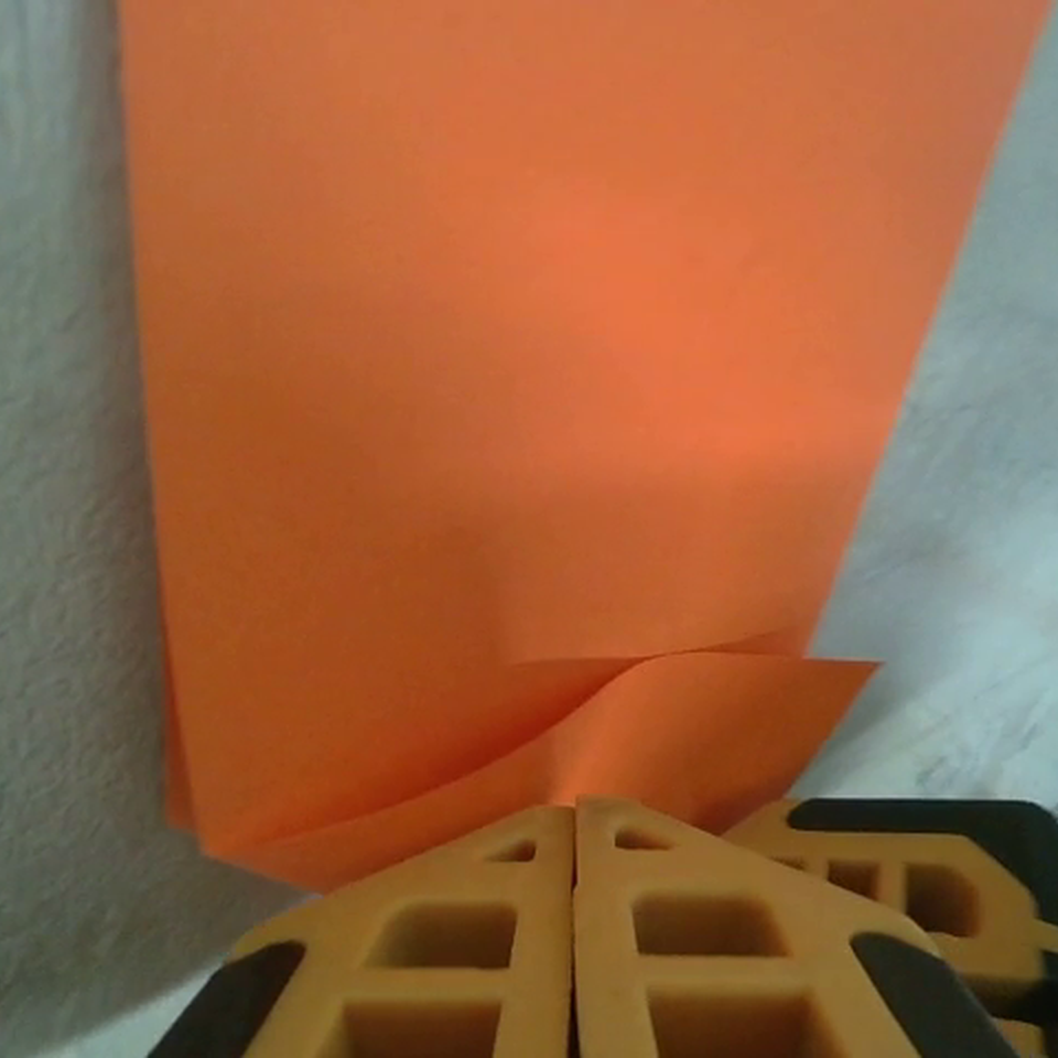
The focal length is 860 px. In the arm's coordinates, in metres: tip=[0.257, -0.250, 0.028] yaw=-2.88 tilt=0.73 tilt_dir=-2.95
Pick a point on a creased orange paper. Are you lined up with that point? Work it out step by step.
Creased orange paper: pixel (538, 298)
Spot straight below the gripper: (513, 787)
Error right in the picture ≈ 0.006 m
Error up in the picture ≈ 0.055 m
Picture right, in the arm's axes = (cos(yaw), sin(yaw)) = (cos(-2.88), sin(-2.88)) = (-0.966, -0.259)
Picture up, in the arm's axes = (-sin(yaw), cos(yaw)) = (0.259, -0.966)
Move = error right * picture right + error up * picture up = 0.006 * (-0.966, -0.259) + 0.055 * (0.259, -0.966) = (0.008, -0.055) m
Goal = tip + move = (0.257, -0.250) + (0.008, -0.055) = (0.265, -0.305) m
Distance to move = sqrt(0.008^2 + (-0.055)^2) = 0.056 m
Lined up (within 0.02 m)? 0.056 >= 0.02, so no
